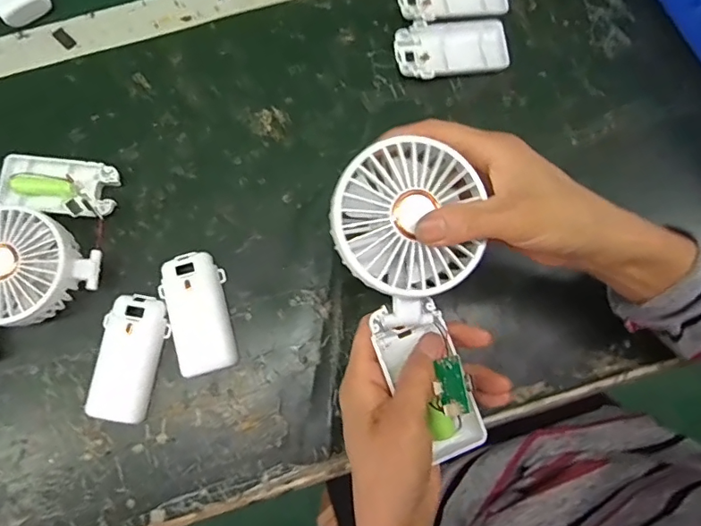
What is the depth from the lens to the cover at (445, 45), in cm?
43.7
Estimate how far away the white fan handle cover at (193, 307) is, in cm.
39.0
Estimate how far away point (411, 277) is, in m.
0.257
